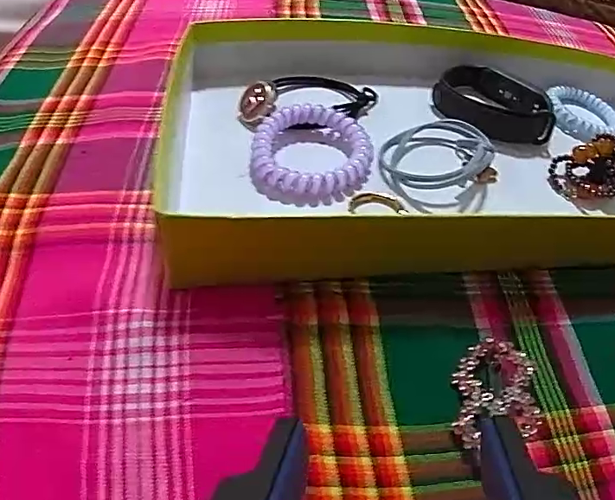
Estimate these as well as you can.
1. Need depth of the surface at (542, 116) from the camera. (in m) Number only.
0.242
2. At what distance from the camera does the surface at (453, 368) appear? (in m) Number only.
0.167
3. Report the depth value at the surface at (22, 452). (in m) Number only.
0.136
